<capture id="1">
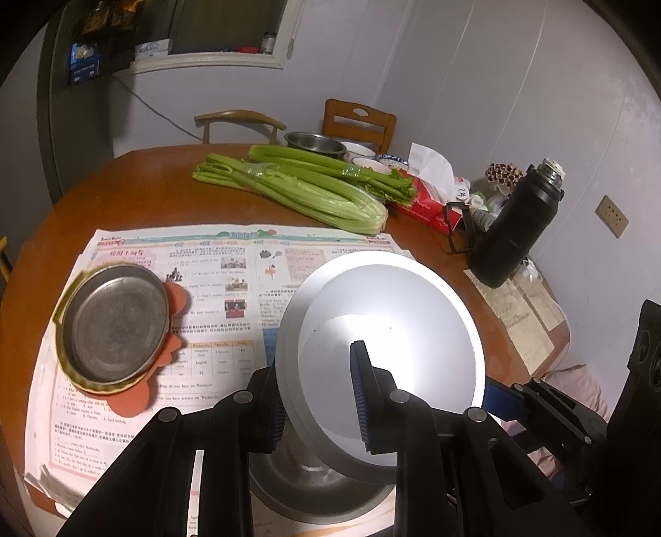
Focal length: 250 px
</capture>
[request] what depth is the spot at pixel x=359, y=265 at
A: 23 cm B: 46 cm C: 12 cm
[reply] C
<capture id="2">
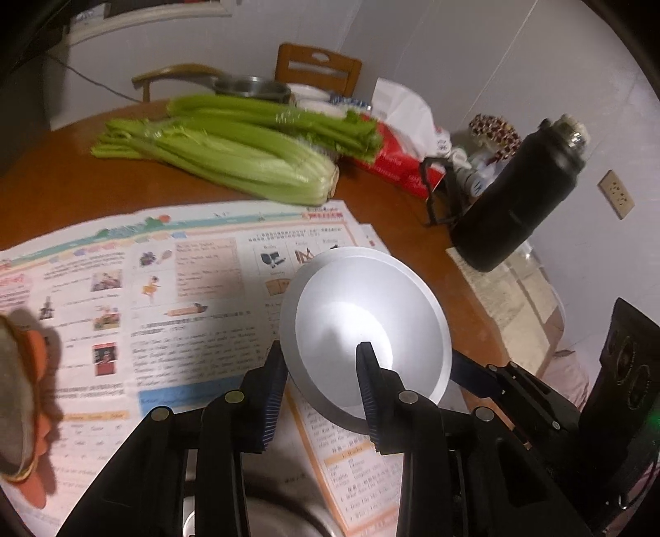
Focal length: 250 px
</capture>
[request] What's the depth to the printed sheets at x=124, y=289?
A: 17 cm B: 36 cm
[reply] A
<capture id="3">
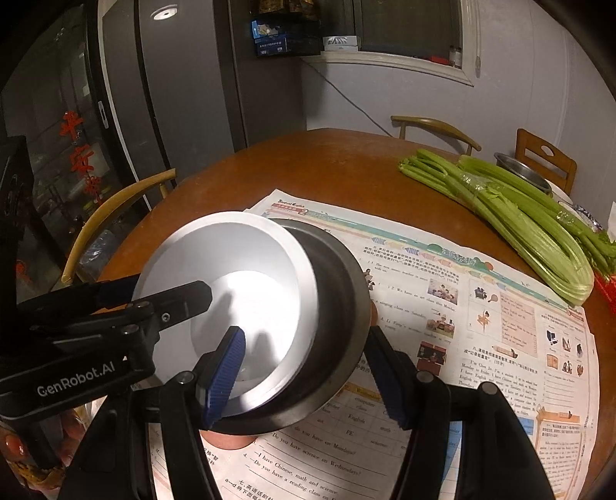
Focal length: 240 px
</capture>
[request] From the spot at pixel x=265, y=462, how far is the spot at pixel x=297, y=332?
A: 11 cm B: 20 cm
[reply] A
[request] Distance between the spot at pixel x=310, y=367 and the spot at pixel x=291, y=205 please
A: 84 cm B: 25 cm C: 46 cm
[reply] B
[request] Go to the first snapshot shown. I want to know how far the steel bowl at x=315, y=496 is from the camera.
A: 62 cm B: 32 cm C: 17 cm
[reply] C
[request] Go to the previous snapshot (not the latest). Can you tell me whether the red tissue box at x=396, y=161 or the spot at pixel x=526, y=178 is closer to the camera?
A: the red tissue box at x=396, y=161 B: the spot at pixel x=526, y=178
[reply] B
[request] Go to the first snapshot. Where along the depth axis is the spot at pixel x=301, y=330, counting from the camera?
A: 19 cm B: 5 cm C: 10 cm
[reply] C
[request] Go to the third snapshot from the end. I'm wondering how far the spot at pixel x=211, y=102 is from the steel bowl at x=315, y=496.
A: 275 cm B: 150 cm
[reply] B
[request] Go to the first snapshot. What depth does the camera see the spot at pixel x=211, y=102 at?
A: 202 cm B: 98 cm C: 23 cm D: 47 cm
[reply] B
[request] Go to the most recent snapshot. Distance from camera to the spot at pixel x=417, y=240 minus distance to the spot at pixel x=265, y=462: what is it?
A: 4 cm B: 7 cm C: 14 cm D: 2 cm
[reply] C
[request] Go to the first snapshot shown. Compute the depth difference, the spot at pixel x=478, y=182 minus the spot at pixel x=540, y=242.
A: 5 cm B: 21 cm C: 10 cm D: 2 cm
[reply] B
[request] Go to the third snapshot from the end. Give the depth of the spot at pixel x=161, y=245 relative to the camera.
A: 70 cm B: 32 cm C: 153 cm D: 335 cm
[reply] B
